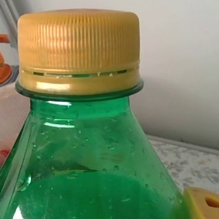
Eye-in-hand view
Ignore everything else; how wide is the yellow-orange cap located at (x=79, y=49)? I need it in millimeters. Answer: It measures about 20 mm.
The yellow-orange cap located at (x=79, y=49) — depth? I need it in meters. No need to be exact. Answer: Depth: 0.07 m.
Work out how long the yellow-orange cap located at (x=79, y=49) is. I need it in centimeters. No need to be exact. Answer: Approximately 3 cm.
